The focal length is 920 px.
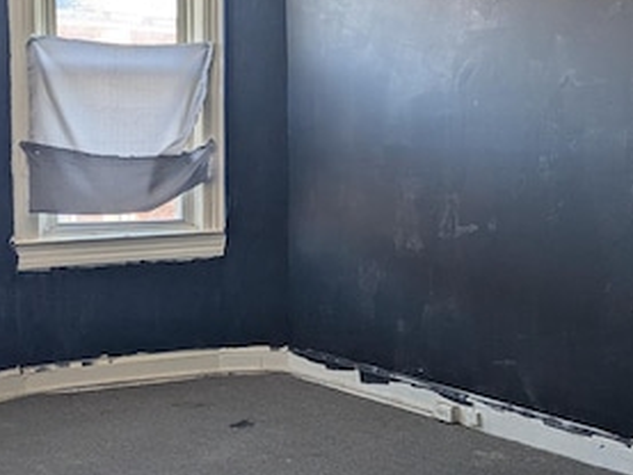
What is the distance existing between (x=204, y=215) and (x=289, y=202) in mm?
432

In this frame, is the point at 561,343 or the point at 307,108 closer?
the point at 561,343

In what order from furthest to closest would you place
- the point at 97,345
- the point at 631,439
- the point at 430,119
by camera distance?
the point at 97,345 > the point at 430,119 > the point at 631,439

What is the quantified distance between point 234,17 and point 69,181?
1126mm

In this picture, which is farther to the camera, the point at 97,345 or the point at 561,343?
the point at 97,345

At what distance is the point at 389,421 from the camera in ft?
13.5

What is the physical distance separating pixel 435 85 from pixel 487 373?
1263 mm

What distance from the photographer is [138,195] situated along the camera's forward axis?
459 centimetres

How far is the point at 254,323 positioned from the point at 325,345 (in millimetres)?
433

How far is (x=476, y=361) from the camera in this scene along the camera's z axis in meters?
3.93

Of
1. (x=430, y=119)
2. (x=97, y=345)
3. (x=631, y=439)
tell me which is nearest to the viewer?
(x=631, y=439)

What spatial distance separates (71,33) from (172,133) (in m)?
0.66

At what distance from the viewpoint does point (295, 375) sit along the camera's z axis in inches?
189

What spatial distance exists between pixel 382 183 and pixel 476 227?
0.59 metres

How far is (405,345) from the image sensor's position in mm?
4251

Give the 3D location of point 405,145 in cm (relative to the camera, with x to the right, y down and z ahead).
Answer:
(41, -42, 412)

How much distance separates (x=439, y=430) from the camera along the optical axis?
3968 millimetres

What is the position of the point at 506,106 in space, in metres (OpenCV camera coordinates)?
(0.77, -0.53, 3.65)

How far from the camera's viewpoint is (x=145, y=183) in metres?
4.59

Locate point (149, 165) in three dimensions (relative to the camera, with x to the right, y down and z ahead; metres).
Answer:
(-0.80, -0.36, 4.58)

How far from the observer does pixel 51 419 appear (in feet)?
14.0

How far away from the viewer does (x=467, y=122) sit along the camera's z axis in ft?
12.5

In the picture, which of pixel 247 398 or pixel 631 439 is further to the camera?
pixel 247 398
